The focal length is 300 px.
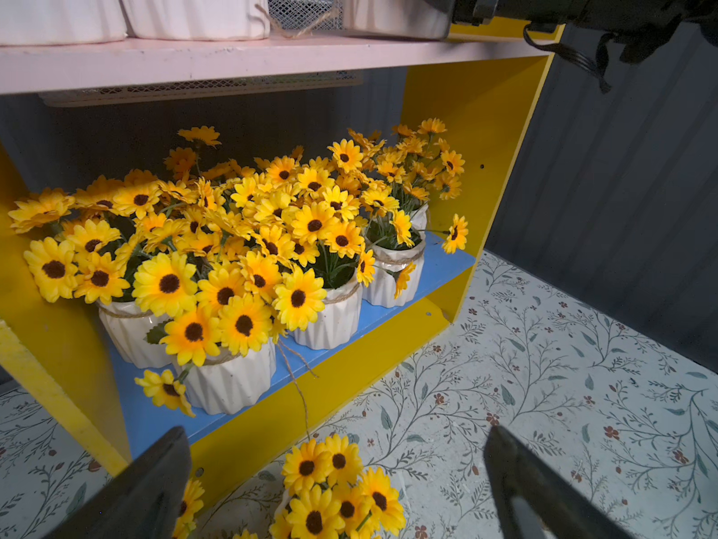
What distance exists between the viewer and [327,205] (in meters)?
0.243

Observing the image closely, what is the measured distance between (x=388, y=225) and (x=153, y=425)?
30.8cm

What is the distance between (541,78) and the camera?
355 mm

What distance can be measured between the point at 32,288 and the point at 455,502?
443 millimetres

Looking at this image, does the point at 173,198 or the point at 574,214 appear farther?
the point at 574,214

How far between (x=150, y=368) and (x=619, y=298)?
851mm

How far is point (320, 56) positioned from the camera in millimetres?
172

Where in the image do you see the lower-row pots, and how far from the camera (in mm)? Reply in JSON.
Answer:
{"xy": [231, 378], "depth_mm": 243}

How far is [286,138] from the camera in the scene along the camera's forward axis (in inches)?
21.95

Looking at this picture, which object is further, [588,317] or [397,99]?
[397,99]

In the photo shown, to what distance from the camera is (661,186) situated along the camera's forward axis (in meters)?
0.575

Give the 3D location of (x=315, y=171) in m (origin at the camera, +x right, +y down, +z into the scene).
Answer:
(-0.045, -0.092, 0.300)

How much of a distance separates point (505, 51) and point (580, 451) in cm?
46.6

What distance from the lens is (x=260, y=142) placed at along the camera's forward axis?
1.731 ft

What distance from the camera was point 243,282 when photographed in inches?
7.97

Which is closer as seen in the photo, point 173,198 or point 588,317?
point 173,198

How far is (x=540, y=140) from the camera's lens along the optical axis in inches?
26.84

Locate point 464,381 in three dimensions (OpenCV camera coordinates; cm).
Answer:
(16.3, 16.4, 49.0)
